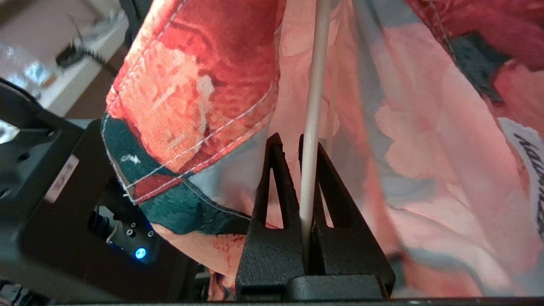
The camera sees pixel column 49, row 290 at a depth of 26.1 centimetres.
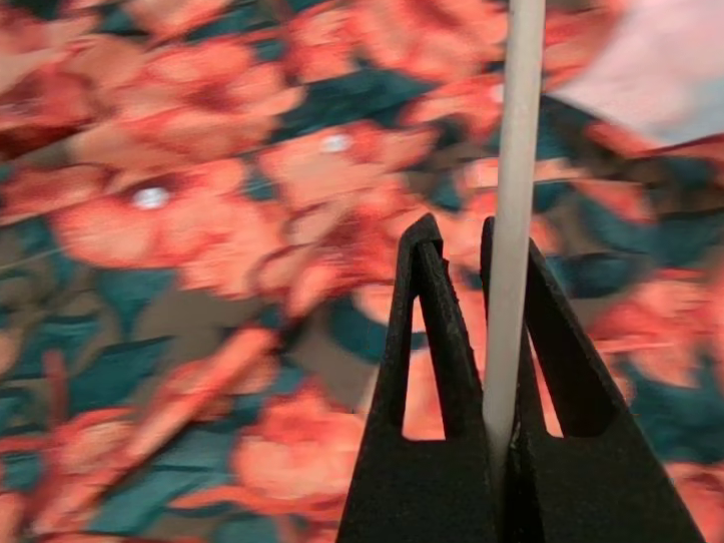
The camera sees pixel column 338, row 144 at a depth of 37.1 centimetres.
